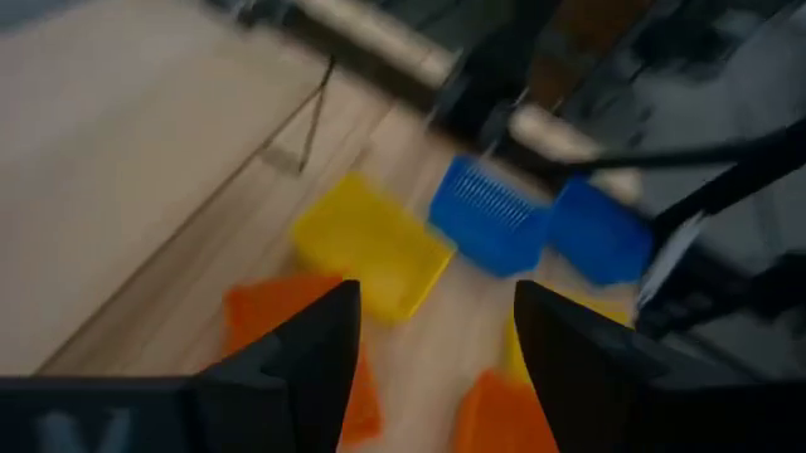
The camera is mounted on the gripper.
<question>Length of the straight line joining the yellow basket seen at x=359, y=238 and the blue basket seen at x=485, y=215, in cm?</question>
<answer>19.6cm</answer>
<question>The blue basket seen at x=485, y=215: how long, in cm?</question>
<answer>16.3cm</answer>
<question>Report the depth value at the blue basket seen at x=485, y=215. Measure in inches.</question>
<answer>23.3in</answer>
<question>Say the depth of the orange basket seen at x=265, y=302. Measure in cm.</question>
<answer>38.3cm</answer>
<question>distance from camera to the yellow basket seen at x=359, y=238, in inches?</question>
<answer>19.8in</answer>
